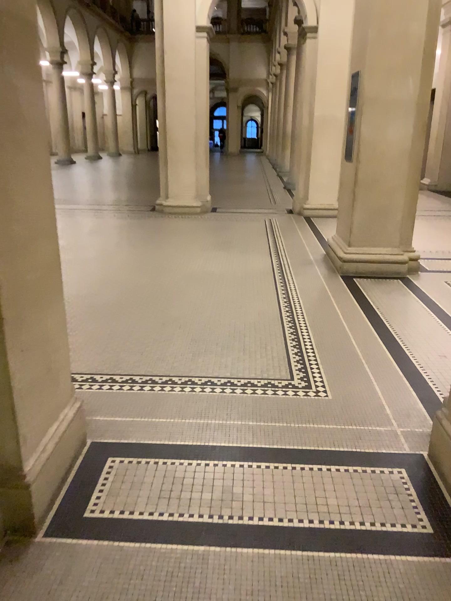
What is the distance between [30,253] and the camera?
185cm

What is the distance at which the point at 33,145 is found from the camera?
1819 mm

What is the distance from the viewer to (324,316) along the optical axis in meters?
4.12

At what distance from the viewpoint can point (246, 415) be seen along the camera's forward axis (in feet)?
8.91

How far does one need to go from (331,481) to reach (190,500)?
2.05 feet

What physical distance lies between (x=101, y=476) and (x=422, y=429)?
161 cm

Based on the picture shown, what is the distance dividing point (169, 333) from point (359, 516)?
211 centimetres

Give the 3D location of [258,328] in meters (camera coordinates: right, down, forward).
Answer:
(0.26, 0.27, 3.88)

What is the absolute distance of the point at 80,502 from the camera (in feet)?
6.74

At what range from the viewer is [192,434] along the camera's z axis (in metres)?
2.54

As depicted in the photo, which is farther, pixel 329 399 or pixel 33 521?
pixel 329 399

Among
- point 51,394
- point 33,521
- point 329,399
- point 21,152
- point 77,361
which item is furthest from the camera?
point 77,361

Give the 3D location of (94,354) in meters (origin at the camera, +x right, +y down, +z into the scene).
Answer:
(-0.90, 0.42, 3.42)

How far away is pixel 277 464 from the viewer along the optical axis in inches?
90.8

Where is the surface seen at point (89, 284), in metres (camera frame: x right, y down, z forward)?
(-1.33, -0.10, 4.89)

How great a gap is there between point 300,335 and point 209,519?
197 cm

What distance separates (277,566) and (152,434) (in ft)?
3.20

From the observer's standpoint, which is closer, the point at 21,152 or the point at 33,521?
the point at 21,152

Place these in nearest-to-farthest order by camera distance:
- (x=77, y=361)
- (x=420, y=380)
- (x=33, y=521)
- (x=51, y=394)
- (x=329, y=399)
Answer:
(x=33, y=521) → (x=51, y=394) → (x=329, y=399) → (x=420, y=380) → (x=77, y=361)

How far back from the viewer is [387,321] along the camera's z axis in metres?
4.06

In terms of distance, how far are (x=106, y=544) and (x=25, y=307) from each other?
36.4 inches

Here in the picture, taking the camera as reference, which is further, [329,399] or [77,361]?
[77,361]

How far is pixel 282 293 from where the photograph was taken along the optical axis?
466 cm
